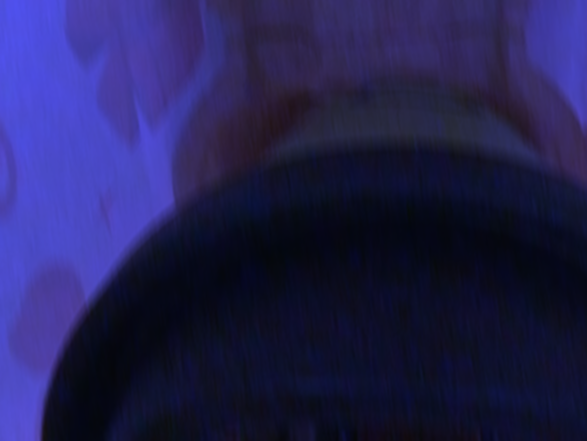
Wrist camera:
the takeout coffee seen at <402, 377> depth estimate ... 61mm
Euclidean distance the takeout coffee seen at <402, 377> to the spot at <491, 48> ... 101mm
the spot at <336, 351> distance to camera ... 65mm
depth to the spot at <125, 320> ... 83mm
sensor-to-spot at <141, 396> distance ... 74mm
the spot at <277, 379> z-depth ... 64mm
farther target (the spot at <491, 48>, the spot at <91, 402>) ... The spot at <491, 48>
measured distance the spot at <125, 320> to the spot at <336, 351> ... 28mm
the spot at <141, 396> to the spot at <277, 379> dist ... 17mm
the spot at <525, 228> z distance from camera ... 76mm
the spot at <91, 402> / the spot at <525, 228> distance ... 53mm
